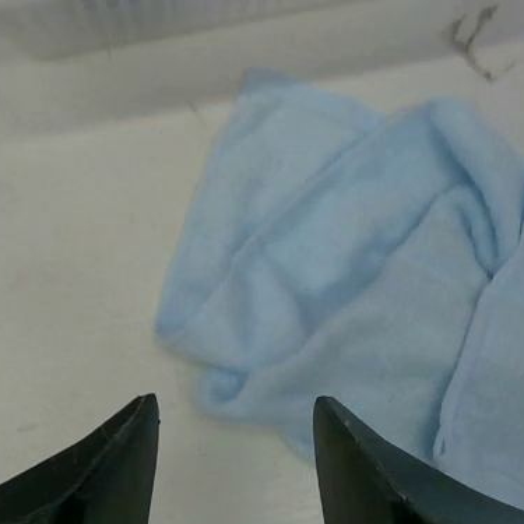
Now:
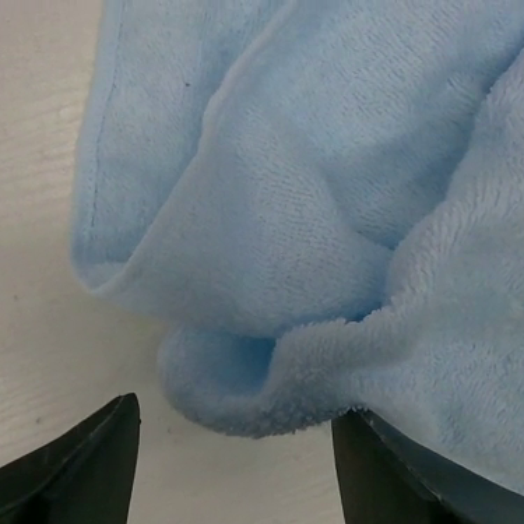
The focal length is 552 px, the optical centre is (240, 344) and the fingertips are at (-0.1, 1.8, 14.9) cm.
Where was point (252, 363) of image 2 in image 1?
[236, 385]
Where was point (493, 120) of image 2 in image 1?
[381, 270]
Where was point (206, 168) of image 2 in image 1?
[230, 285]
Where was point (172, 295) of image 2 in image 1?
[204, 348]
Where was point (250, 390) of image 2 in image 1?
[232, 399]
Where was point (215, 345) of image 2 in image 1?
[222, 377]
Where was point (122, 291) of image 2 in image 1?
[178, 343]
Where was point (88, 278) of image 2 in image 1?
[162, 337]
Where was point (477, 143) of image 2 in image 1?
[375, 281]
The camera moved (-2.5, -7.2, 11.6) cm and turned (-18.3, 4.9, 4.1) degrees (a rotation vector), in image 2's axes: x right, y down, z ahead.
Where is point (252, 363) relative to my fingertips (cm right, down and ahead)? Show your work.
Same point in image 1: (236, 385)
Lens distortion: small
Corrected for the turn = (236, 385) rotated by (18.3, -4.9, -4.1) degrees = (184, 208)
Shift in y = 208 - 363 = -155 px
Pixels from centre = 208 - 344 = -136 px
Depth = (focal length * move down - pixels from centre * move ahead) / shift = (552 * (-7.2) - (-136) * 11.6) / (-155) = (-3974.4 - (-1577.6)) / (-155) = -2396.8 / (-155) = 15.5 cm
Right of the camera = (x - centre x) * depth / focal length = (252 - 240) * 15.5 / 552 = 0.3 cm
Down from the camera = (y - centre y) * depth / focal length = (363 - 344) * 15.5 / 552 = 0.5 cm
Offset = (right, down, depth) - fingertips = (0.3, 0.5, 15.5) - (-0.1, 1.8, 14.9) = (0.4, -1.3, 0.6) cm
If I closed now, would that point be between the fingertips? maybe
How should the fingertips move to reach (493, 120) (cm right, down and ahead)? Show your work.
Same point in image 1: (381, 270)
Lens distortion: small
Corrected for the turn = (381, 270) rotated by (18.3, -4.9, -4.1) degrees = (330, 69)
Shift in x = 330 - 493 = -163 px
Pixels from centre = 330 - 240 = 90 px
Depth = (focal length * move right - pixels from centre * move ahead) / shift = (552 * (-2.5) - 90 * 11.6) / (-163) = (-1380 - 1044) / (-163) = -2424 / (-163) = 14.9 cm
Right of the camera ≈ 6.9 cm
Down from the camera ≈ -6.1 cm
Offset = (right, down, depth) - fingertips = (6.9, -6.1, 14.9) - (-0.1, 1.8, 14.9) = (7.0, -7.9, 0.0) cm
If I closed now, would that point be between the fingertips? no
